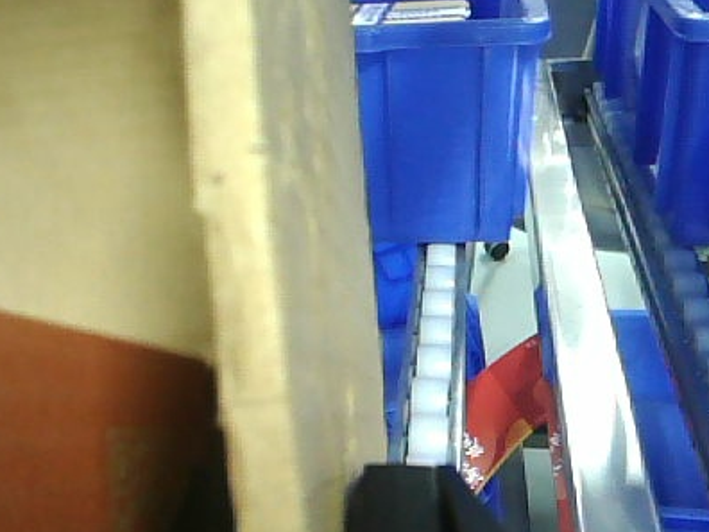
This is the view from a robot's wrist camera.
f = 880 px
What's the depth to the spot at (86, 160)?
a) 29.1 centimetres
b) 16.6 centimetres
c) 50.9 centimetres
a
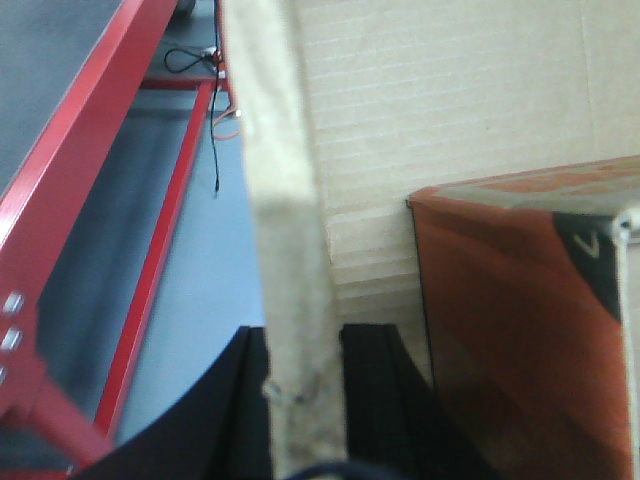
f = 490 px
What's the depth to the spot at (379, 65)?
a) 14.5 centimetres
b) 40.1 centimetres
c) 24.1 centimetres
c
